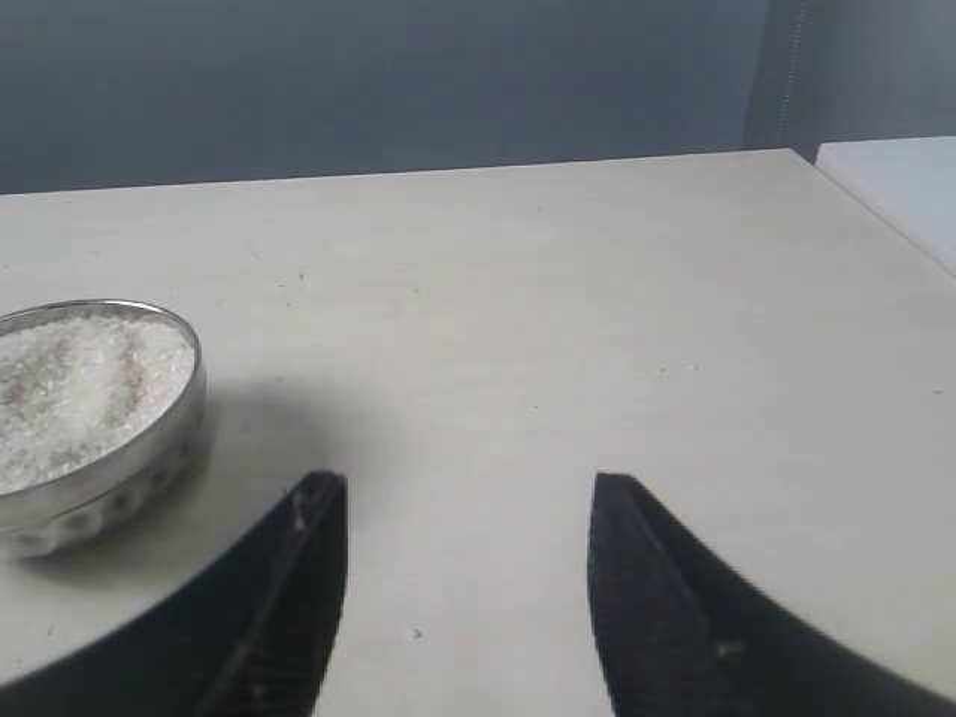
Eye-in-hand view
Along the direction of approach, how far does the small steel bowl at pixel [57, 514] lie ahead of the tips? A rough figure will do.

14 centimetres ahead.

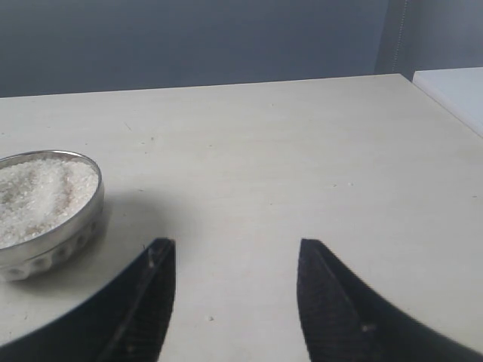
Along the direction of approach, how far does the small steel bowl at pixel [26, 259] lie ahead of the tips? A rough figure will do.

14 centimetres ahead.

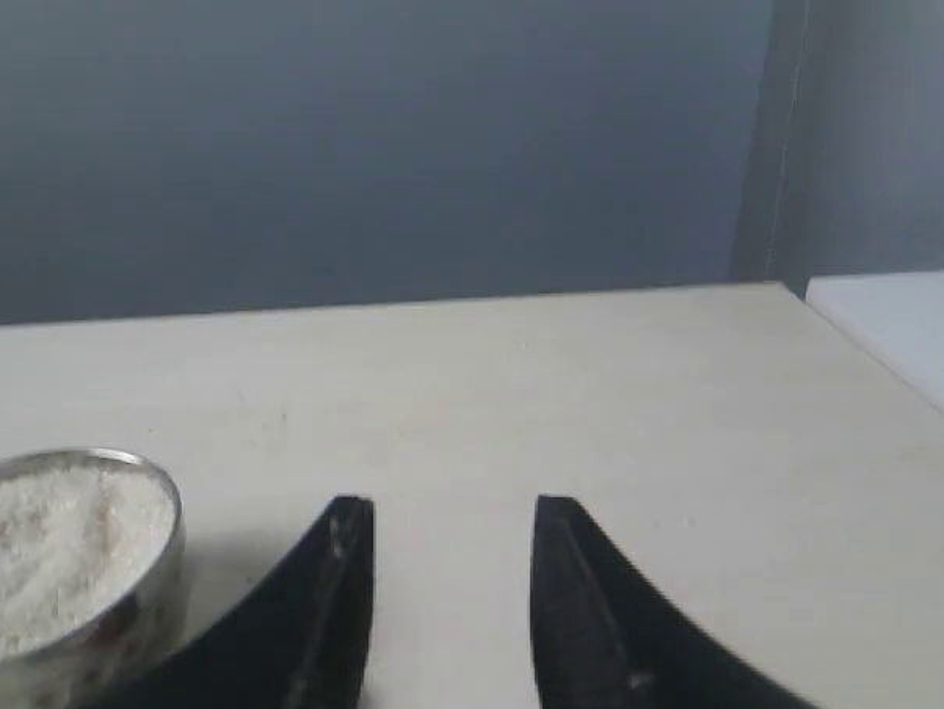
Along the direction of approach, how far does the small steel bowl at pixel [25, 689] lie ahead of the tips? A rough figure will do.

12 centimetres ahead.

